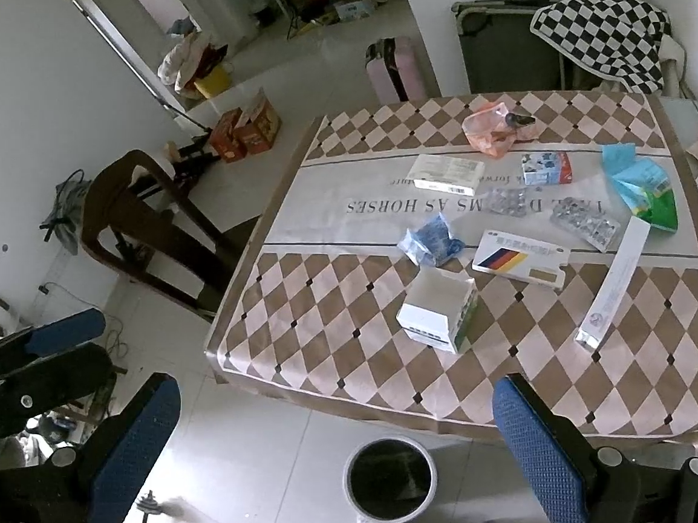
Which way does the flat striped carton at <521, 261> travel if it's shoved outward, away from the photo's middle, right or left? right
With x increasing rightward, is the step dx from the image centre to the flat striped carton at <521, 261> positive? yes
